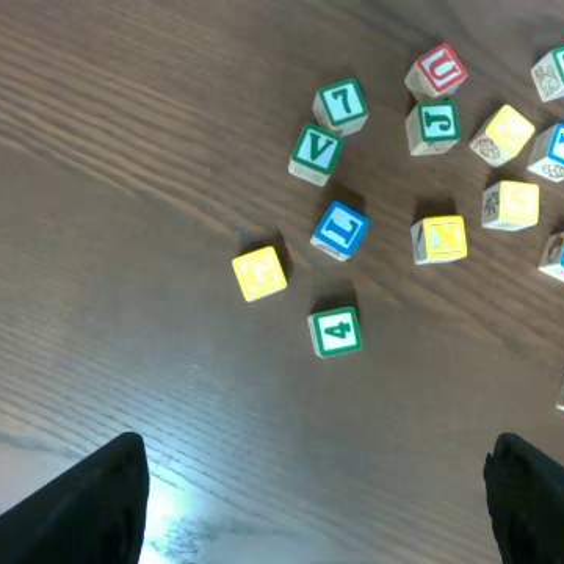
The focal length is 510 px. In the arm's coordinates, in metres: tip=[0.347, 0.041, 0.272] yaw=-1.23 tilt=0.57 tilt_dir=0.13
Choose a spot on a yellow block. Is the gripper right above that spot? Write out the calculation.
Yellow block: at (509, 127)
Spot straight below the gripper: (258, 367)
Error right in the image ≈ 0.179 m
Error up in the image ≈ 0.178 m
Image right, in the arm's axes = (cos(yaw), sin(yaw)) = (cos(-1.23), sin(-1.23)) = (0.334, -0.942)
Image up, in the arm's axes = (-sin(yaw), cos(yaw)) = (0.942, 0.334)
Move = error right × image right + error up × image up = 0.179 × (0.334, -0.942) + 0.178 × (0.942, 0.334) = (0.227, -0.109) m
Target = tip + move = (0.347, 0.041) + (0.227, -0.109) = (0.574, -0.068) m
Length of the move = √(0.227² + (-0.109)²) = 0.252 m
Lined up (within 0.02 m)? 0.252 ≥ 0.02, so no
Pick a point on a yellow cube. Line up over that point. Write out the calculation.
Yellow cube: at (259, 273)
Spot straight below the gripper: (258, 367)
Error right in the image ≈ -0.002 m
Error up in the image ≈ 0.066 m
Image right, in the arm's axes = (cos(yaw), sin(yaw)) = (cos(-1.23), sin(-1.23)) = (0.334, -0.942)
Image up, in the arm's axes = (-sin(yaw), cos(yaw)) = (0.942, 0.334)
Move = error right × image right + error up × image up = -0.002 × (0.334, -0.942) + 0.066 × (0.942, 0.334) = (0.062, 0.024) m
Target = tip + move = (0.347, 0.041) + (0.062, 0.024) = (0.409, 0.065) m
Length of the move = √(0.062² + 0.024²) = 0.066 m
Lined up before moving (within 0.02 m)? 0.066 ≥ 0.02, so no
